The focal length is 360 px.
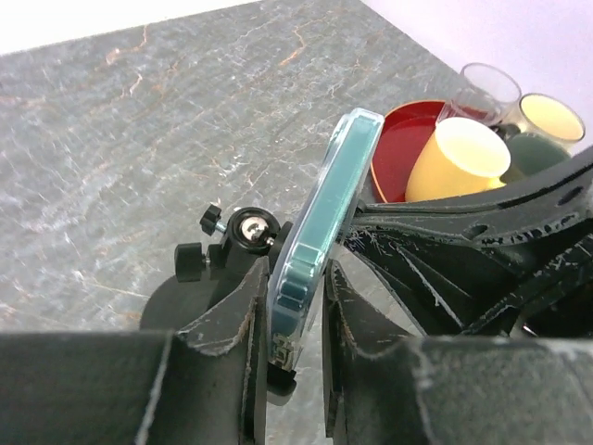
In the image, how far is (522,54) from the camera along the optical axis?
58.8 cm

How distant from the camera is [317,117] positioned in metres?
0.503

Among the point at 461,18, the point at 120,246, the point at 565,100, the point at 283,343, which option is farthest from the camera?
the point at 461,18

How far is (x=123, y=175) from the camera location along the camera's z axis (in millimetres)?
389

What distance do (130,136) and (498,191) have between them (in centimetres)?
40.0

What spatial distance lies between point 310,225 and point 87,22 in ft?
1.912

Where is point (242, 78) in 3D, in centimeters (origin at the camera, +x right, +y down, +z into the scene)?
(-8.5, -20.8, 51.6)

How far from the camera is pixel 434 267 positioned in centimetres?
15.5

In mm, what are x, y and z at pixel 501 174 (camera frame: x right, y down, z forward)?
(196, -48, 353)

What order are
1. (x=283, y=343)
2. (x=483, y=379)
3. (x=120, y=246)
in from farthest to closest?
1. (x=120, y=246)
2. (x=283, y=343)
3. (x=483, y=379)

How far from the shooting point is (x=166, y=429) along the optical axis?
0.041 metres

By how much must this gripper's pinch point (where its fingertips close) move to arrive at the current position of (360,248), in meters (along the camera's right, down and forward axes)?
(0.031, -0.006, 0.034)

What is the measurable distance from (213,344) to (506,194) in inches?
4.84

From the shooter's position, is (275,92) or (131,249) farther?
(275,92)

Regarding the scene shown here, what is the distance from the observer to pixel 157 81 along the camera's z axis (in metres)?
0.479

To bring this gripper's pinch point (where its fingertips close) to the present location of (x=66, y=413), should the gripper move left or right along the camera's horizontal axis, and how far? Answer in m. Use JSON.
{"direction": "left", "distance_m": 0.018}

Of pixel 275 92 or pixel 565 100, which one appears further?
pixel 565 100

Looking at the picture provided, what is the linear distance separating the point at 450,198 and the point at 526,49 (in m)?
0.581

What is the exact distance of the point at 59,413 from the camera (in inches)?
1.18

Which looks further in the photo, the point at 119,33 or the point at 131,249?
the point at 119,33

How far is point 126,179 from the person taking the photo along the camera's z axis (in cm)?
38.7

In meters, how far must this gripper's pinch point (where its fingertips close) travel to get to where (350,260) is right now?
0.245

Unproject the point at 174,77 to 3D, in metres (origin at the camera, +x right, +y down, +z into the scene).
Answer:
(-0.173, -0.199, 0.489)

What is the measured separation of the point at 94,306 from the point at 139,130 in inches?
8.51

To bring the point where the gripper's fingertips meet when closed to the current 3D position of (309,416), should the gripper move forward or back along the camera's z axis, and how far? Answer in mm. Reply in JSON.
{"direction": "forward", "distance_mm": 149}

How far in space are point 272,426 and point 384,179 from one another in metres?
0.304

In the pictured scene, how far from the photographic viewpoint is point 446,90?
607mm
